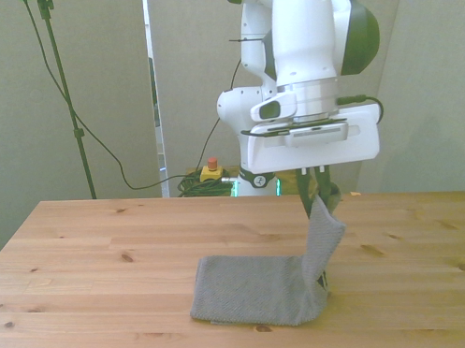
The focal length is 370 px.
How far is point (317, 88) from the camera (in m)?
0.506
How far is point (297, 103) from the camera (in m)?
0.517
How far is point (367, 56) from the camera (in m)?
0.566
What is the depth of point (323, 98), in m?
0.511
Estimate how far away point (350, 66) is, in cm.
58.1
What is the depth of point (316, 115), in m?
0.529
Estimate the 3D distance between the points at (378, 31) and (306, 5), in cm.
15.9
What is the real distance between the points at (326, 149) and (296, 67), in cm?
12.8
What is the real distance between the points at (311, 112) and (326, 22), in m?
0.114
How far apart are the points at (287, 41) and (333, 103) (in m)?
0.107
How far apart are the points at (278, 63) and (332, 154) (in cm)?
15.8
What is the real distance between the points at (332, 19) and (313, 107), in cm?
11.4
